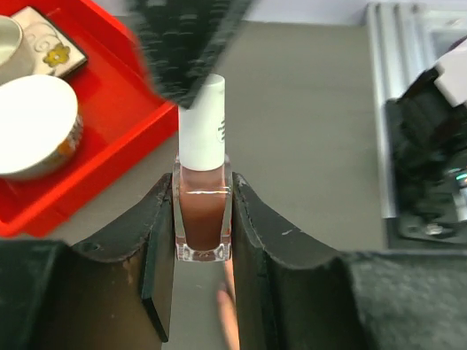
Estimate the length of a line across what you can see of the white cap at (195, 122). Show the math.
Actual size ≈ 1.5 cm
Endpoints: (179, 122), (224, 122)
Size in pixels = 224 − 179 = 45 px
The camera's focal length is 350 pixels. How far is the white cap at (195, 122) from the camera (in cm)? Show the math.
Depth = focal length × actual size ÷ size in pixels = 350 × 1.5 ÷ 45 = 11.7 cm
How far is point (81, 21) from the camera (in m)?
0.641
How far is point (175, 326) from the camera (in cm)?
37.2
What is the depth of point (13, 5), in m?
0.631
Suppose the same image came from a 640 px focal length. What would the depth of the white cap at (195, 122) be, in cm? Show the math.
Depth = focal length × actual size ÷ size in pixels = 640 × 1.5 ÷ 45 = 21.3 cm
